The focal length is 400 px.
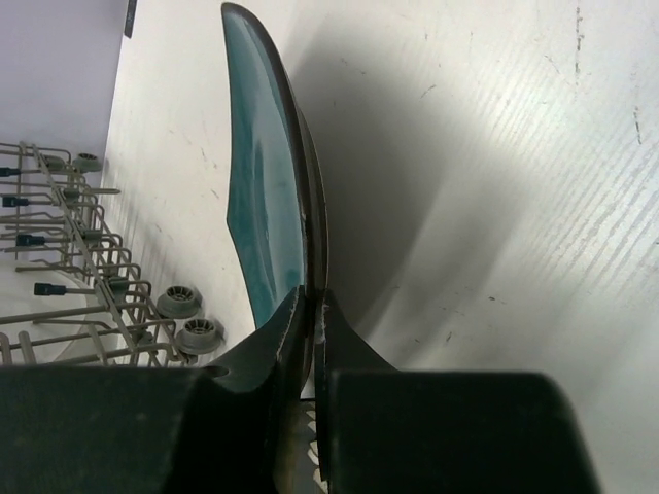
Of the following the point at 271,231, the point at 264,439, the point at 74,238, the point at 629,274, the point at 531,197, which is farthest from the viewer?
the point at 74,238

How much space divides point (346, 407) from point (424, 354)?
175 millimetres

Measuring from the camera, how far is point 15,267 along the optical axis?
386 mm

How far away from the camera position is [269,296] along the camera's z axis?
23.2 centimetres

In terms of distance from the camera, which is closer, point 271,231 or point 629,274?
point 629,274

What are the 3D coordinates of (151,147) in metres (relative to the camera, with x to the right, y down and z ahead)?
(-0.202, -0.119, 0.454)

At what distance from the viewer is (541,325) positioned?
6.20 inches

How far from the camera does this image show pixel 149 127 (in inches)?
18.03

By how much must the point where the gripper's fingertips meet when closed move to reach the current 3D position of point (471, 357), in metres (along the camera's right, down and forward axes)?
(0.069, 0.030, 0.030)

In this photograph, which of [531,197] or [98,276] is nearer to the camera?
[531,197]

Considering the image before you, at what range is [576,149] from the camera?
147 mm

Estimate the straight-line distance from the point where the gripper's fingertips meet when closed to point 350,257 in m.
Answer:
0.085

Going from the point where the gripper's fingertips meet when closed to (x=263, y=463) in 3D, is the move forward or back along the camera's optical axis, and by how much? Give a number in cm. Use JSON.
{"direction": "back", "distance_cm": 8.8}

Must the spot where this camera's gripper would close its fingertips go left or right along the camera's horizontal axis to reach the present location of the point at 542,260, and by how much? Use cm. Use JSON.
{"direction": "right", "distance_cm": 8.9}

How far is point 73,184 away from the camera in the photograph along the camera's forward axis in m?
0.499

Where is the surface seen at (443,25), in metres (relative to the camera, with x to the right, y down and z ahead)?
(0.053, -0.106, 0.185)

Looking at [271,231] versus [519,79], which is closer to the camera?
[519,79]

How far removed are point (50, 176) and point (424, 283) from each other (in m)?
0.477

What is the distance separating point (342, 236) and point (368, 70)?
3.64 inches

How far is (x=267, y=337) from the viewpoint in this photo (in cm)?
9.5

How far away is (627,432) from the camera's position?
5.42 inches

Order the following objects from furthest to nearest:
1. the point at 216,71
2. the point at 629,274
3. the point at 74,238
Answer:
1. the point at 74,238
2. the point at 216,71
3. the point at 629,274

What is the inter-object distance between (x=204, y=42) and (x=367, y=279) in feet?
0.913

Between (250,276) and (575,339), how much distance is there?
17.5 centimetres

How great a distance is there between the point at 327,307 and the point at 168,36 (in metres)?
0.419

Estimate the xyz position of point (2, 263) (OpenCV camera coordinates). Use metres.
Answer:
(-0.314, 0.010, 0.382)

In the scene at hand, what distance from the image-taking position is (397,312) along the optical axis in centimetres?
20.8
